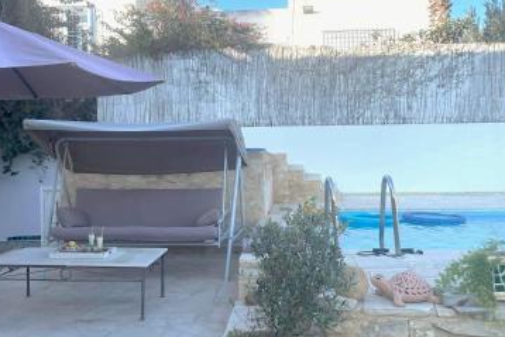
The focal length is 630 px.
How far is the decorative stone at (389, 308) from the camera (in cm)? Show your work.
Endpoints: (363, 300), (432, 313)
Real size ~ 36.7 cm
Size in the image = sqrt((432 - 363)**2 + (313 - 300)**2) = 70 px
Distance from the camera = focal length * real size / size in the image = 630 * 36.7 / 70 = 330.3 cm
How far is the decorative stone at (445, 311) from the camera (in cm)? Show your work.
Endpoints: (436, 311), (456, 312)
Real size ~ 10.4 cm
Size in the image = sqrt((456 - 436)**2 + (312 - 311)**2) = 20 px
Distance from the camera = focal length * real size / size in the image = 630 * 10.4 / 20 = 327.6 cm
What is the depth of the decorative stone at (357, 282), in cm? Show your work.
Endpoints: (357, 266), (357, 300)
Real size ~ 18.5 cm
Size in the image = 300 - 266 = 34 px
Distance from the camera = focal length * real size / size in the image = 630 * 18.5 / 34 = 342.8 cm
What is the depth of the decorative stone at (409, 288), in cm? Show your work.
Endpoints: (371, 277), (438, 301)
Real size ~ 38.9 cm
Size in the image = sqrt((438 - 371)**2 + (301 - 277)**2) = 71 px
Distance from the camera = focal length * real size / size in the image = 630 * 38.9 / 71 = 345.2 cm
